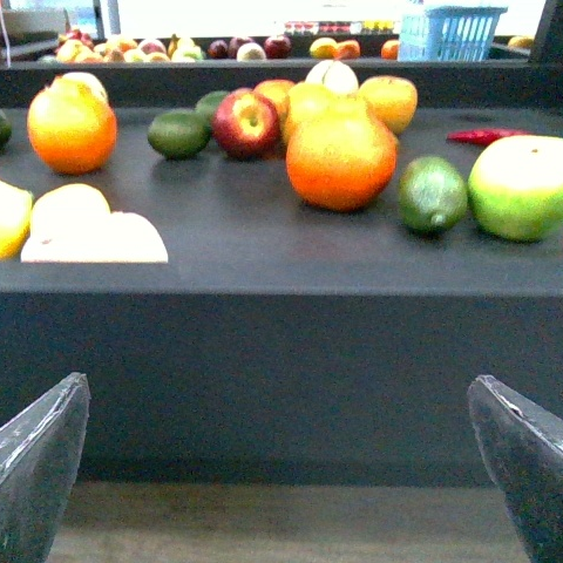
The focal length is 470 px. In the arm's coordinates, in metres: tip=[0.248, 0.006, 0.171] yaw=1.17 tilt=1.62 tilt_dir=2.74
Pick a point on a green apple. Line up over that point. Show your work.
Green apple: pixel (529, 187)
Spot straight below the gripper: below the image
Offset right in the image ≈ 0.199 m
Offset up in the image ≈ 0.250 m
Image right, in the arm's axes = (cos(yaw), sin(yaw)) = (cos(1.17), sin(1.17)) = (0.390, 0.921)
Image up, in the arm's axes = (-sin(yaw), cos(yaw)) = (-0.921, 0.390)
Move = offset right × image right + offset up × image up = 0.199 × (0.390, 0.921) + 0.250 × (-0.921, 0.390) = (-0.153, 0.281) m
Target = tip + move = (0.248, 0.006) + (-0.153, 0.281) = (0.095, 0.287) m
Distance to move = √((-0.153)² + 0.281²) = 0.320 m
Already lined up (within 0.02 m)? 0.320 ≥ 0.02, so no
